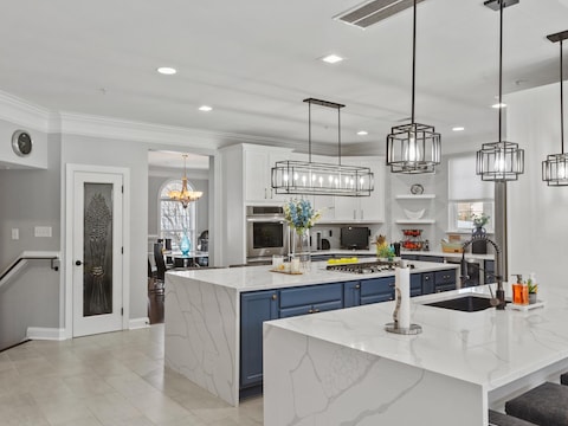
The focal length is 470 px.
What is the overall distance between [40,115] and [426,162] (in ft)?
15.1

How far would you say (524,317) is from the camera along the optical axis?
248 cm

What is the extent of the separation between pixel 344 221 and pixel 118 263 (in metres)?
3.74

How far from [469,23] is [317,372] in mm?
2453

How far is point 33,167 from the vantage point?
208 inches

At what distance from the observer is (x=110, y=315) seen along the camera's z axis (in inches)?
227

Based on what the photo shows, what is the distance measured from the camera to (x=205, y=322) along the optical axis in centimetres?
381

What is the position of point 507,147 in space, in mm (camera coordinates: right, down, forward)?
(1315, -386, 2847)

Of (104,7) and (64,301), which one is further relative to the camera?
(64,301)

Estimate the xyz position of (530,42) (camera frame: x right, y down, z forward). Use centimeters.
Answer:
(177, -122, 348)

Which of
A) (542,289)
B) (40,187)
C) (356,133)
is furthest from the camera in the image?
(356,133)

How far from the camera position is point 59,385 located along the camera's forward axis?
386 centimetres

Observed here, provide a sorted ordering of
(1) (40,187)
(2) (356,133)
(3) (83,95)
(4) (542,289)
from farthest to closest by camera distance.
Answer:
1. (2) (356,133)
2. (1) (40,187)
3. (3) (83,95)
4. (4) (542,289)

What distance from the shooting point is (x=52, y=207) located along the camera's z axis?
17.9 feet

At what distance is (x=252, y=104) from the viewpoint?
514cm

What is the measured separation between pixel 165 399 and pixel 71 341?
2328 mm

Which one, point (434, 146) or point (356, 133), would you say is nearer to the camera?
point (434, 146)

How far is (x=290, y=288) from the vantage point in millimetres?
3824

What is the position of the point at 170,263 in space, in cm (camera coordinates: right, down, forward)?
(-239, 107, 984)

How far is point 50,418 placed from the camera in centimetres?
320

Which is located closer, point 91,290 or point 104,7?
point 104,7

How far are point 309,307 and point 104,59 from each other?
2578 mm

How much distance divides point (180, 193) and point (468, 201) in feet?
18.5
